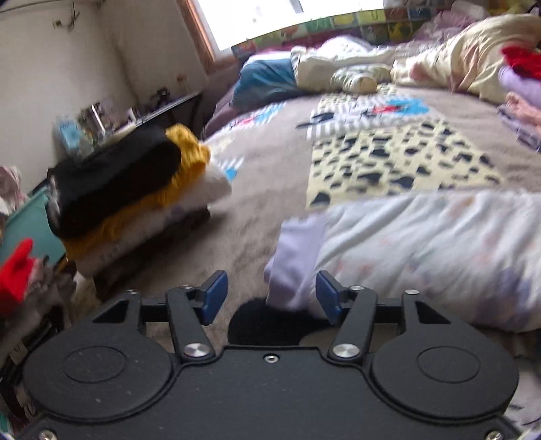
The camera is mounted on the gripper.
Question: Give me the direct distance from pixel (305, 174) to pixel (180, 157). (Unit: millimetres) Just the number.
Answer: 208

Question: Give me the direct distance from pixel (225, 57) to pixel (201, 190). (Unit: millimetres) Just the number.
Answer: 1570

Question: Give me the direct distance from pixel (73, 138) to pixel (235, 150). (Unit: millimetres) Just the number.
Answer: 1268

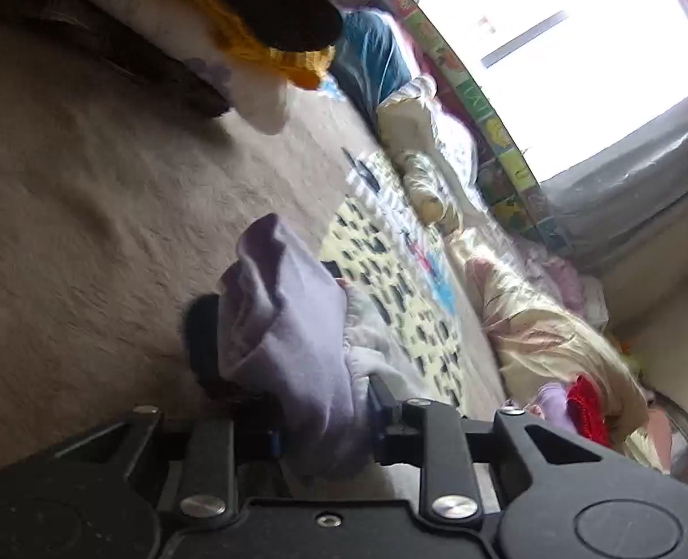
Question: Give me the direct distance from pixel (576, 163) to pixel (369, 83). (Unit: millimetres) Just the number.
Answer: 1048

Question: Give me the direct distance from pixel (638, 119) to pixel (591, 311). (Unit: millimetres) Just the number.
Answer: 932

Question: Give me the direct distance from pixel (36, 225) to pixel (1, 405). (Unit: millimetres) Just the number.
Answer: 87

